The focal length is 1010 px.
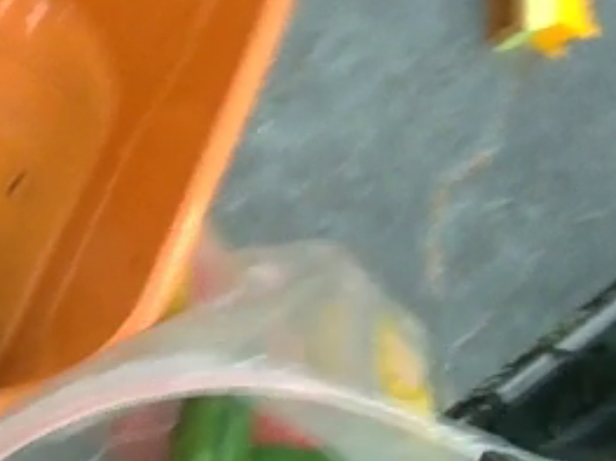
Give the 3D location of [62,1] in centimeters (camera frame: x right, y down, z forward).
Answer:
(-12.2, -11.2, 50.0)

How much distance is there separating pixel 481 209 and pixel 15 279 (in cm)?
31.8

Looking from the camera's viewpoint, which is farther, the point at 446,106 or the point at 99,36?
the point at 446,106

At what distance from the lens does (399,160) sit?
0.628 meters

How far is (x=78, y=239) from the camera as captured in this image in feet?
1.462

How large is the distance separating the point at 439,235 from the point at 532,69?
6.42 inches

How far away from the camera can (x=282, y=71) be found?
600mm

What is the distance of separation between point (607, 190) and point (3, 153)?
43.2cm

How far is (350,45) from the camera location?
0.637 meters

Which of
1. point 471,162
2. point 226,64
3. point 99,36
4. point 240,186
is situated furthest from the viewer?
point 471,162

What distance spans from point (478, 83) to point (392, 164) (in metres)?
0.104

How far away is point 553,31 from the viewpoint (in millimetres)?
712

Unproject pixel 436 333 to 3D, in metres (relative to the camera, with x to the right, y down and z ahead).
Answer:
(0.073, 0.061, 0.601)

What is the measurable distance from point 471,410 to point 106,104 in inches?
10.81

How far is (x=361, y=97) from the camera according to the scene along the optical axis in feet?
2.061

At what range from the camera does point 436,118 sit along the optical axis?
658mm

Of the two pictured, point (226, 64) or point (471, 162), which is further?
point (471, 162)

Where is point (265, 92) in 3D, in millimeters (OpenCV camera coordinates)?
(-26, -77, 588)

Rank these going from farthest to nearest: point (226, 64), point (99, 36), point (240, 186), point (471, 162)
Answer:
point (471, 162)
point (240, 186)
point (99, 36)
point (226, 64)

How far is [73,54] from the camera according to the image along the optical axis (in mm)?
500

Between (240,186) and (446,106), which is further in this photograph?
(446,106)

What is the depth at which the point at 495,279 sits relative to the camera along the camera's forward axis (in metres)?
0.641

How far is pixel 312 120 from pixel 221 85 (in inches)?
8.92
